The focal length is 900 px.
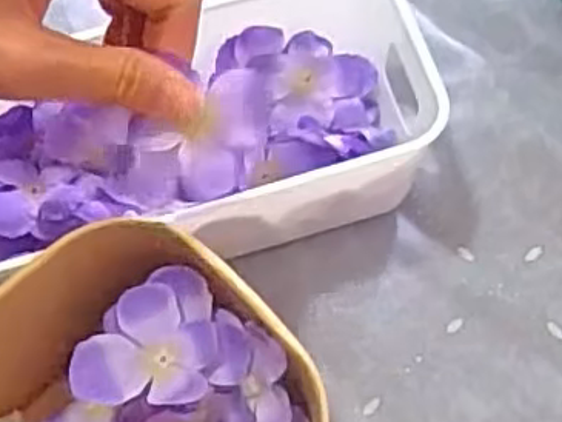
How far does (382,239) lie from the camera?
364 mm

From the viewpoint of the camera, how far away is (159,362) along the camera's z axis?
11.91 inches

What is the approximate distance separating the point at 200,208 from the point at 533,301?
13.8cm

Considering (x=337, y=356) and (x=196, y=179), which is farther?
(x=337, y=356)

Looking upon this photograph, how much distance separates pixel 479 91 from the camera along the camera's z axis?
1.252ft

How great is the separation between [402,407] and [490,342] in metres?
0.043

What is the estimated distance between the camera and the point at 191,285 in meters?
0.312

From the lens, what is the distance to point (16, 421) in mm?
336

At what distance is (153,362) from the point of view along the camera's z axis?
30.3 centimetres

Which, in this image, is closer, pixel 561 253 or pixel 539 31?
pixel 561 253

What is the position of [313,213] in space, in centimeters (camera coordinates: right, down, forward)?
(1.3, 0.1, 34.6)

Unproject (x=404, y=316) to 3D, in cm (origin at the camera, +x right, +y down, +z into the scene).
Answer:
(4.8, 4.2, 35.2)

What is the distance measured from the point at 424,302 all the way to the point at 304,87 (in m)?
0.103

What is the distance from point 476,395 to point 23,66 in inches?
8.00

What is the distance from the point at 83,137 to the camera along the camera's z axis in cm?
36.1

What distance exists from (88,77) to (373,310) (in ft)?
0.492

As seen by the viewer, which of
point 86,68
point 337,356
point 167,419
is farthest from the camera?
point 337,356

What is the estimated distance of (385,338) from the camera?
34.9cm

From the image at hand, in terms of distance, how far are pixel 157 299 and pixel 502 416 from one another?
0.137 meters

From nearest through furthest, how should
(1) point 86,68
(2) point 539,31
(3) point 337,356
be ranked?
(1) point 86,68 < (3) point 337,356 < (2) point 539,31

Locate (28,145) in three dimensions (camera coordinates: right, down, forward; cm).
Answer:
(-10.2, -2.6, 36.4)

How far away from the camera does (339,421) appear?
0.339m

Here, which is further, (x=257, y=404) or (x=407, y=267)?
(x=407, y=267)
